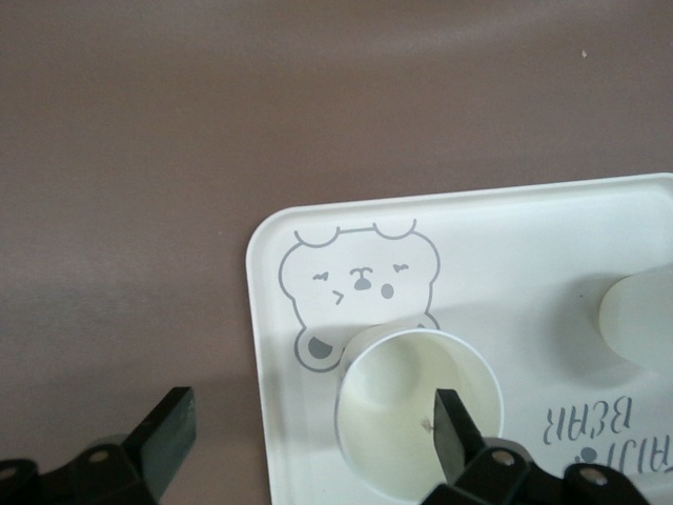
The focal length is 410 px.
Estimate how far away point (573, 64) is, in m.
0.278
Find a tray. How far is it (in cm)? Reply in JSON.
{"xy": [508, 268], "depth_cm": 26.9}
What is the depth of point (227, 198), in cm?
25.6
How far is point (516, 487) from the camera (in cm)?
9.5
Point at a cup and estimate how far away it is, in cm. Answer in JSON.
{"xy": [636, 307], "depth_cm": 24.5}
